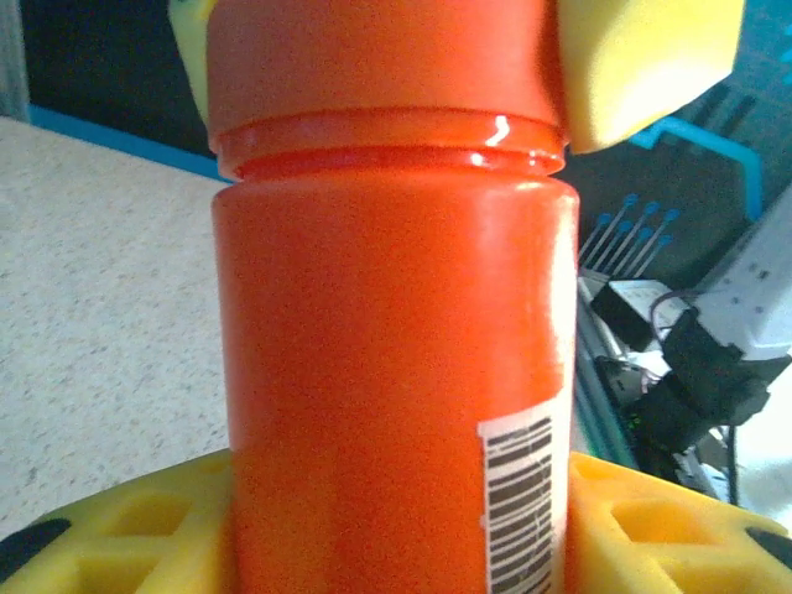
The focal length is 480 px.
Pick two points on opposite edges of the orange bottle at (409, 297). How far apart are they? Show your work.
Real size ≈ 4.5 cm
Opposite edges: (219, 297), (574, 297)
Apparent size = 574 − 219 = 355 px
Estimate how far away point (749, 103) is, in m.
0.603
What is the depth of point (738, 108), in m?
0.606
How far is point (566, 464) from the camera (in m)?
0.062
